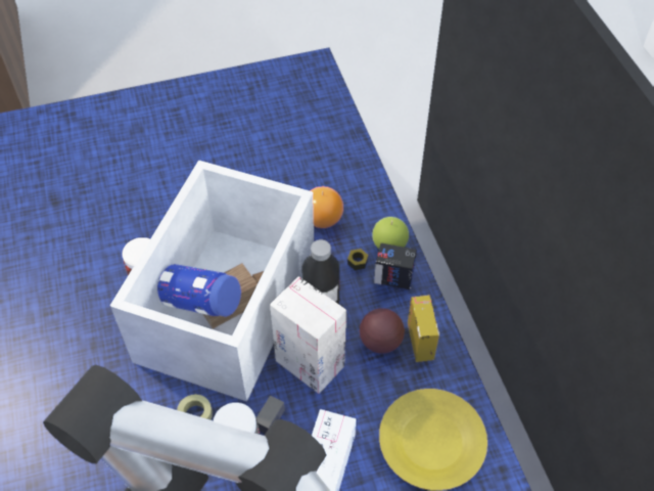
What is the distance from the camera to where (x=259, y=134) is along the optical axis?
5.412ft

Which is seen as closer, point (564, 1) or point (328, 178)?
point (564, 1)

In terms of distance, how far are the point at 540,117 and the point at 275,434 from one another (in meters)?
0.818

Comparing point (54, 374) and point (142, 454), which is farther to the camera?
point (54, 374)

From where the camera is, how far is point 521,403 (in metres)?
1.924

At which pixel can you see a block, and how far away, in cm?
(270,413), 126.4 cm

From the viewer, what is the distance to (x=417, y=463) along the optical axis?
124.2cm

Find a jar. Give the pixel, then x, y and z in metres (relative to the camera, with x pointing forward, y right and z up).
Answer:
(198, 291), at (1.270, -0.194, -0.069)

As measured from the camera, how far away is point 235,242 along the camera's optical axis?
1.487 metres

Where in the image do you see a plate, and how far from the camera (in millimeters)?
(433, 439), 1265 millimeters

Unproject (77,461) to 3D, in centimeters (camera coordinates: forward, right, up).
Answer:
(124.9, -37.3, -32.2)

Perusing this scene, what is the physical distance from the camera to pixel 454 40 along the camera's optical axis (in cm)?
180.2

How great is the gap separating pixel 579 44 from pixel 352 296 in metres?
0.544

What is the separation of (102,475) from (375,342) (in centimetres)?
45.4

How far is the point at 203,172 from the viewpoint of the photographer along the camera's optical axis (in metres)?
1.377

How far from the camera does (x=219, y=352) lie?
1205mm

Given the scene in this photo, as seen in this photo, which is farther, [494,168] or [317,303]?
[494,168]

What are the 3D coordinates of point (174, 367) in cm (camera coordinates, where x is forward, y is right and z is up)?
(130.5, -23.8, -19.0)

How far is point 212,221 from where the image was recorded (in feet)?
4.854

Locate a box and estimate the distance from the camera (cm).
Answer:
(394, 266), 138.6 cm

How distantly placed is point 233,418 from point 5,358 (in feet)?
1.404
